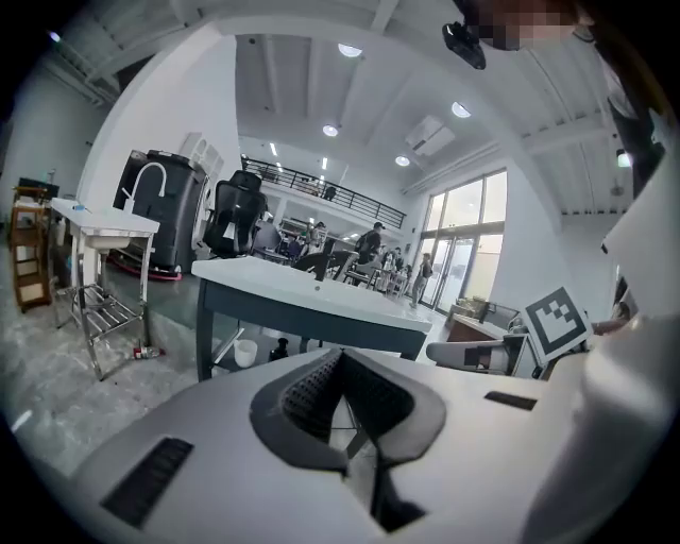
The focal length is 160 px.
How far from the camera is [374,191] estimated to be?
6.659 meters

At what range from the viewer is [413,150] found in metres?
4.057

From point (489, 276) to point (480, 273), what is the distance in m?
0.273

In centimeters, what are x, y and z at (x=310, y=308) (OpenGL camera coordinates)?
(-7.1, -9.0, -38.3)

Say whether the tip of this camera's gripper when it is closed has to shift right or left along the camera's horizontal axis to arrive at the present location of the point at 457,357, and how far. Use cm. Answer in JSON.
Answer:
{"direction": "right", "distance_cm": 12.6}

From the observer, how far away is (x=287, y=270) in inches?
27.22

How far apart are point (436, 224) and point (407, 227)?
1.370 m

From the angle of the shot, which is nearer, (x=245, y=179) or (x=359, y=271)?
(x=245, y=179)

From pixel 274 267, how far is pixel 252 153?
340.65 inches

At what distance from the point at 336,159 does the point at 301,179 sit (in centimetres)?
169.5

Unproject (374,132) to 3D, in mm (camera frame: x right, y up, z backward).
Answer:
(1307, 5298, -4888)

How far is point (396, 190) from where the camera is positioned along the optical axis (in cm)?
667.4

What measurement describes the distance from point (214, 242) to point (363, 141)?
7.111 meters

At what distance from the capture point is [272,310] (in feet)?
1.207

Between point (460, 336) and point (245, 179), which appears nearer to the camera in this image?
point (460, 336)

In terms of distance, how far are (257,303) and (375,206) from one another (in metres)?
7.262

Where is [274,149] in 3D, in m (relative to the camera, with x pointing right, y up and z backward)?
(-2.943, 5.546, -5.927)

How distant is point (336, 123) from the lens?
4.955 m

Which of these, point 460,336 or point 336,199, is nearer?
point 460,336

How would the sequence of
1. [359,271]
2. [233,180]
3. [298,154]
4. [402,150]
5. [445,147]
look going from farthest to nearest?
1. [298,154]
2. [402,150]
3. [445,147]
4. [359,271]
5. [233,180]

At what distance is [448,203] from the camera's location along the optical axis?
4.846m

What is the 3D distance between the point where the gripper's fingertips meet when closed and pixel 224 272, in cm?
36.3

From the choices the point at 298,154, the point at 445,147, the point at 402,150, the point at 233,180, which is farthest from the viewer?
the point at 298,154

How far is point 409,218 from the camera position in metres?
6.560

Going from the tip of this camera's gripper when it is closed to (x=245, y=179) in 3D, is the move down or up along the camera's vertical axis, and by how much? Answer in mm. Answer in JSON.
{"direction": "up", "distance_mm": 924}

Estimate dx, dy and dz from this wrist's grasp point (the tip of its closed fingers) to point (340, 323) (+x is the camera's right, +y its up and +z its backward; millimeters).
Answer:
(-7, -80, -292)

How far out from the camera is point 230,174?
2943 mm
